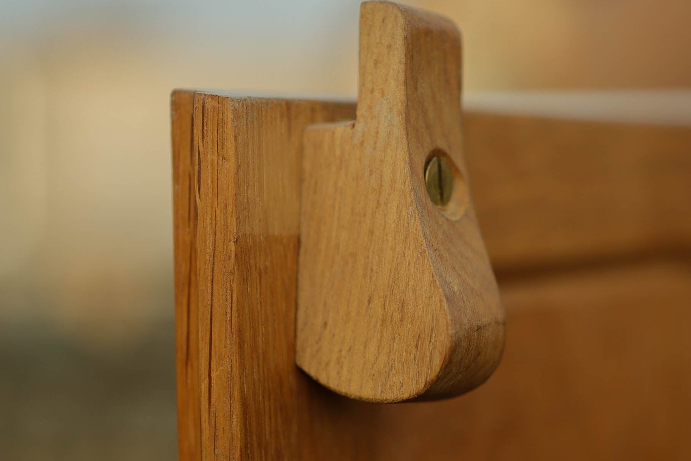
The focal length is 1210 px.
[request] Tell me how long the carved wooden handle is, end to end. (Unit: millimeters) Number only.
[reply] 60
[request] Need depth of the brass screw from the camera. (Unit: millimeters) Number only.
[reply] 193
